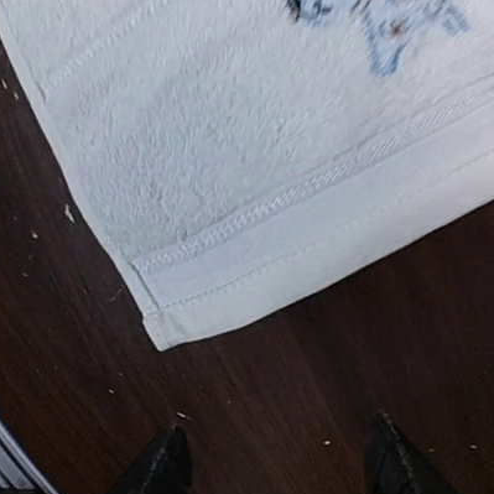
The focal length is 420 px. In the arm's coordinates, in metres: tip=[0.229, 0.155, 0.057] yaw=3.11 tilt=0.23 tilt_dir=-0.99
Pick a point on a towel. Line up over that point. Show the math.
Towel: at (270, 104)
Spot straight below the gripper: (296, 354)
Gap right in the image ≈ -0.007 m
Gap up in the image ≈ 0.081 m
Image right, in the arm's axes = (cos(yaw), sin(yaw)) = (cos(3.11), sin(3.11)) = (-1.000, 0.032)
Image up, in the arm's axes = (-sin(yaw), cos(yaw)) = (-0.032, -1.000)
Move = gap right · image right + gap up · image up = -0.007 · (-1.000, 0.032) + 0.081 · (-0.032, -1.000) = (0.004, -0.081) m
Goal = tip + move = (0.229, 0.155) + (0.004, -0.081) = (0.233, 0.074) m
Length of the move = √(0.004² + (-0.081)²) = 0.081 m
Lined up before the move (within 0.02 m)? 0.081 ≥ 0.02, so no
